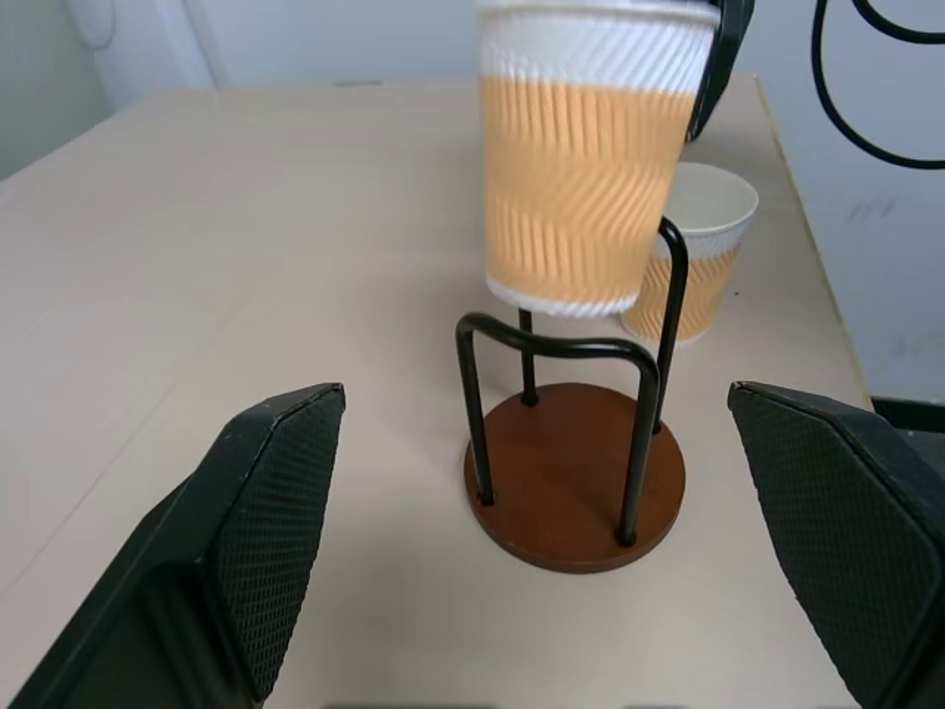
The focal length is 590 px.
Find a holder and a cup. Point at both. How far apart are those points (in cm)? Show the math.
Holder: at (550, 471), depth: about 27.1 cm
Cup: at (592, 81), depth: about 15.6 cm
Offset across the image: about 12.8 cm
Depth offset = 27.1 - 15.6 = 11.5 cm
Straight-line distance = sqrt(offset across the image^2 + depth offset^2) = sqrt(12.8^2 + 11.5^2) = 17.2 cm
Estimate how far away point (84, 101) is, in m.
0.829
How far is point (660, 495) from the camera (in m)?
0.257
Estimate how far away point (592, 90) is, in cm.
15.7
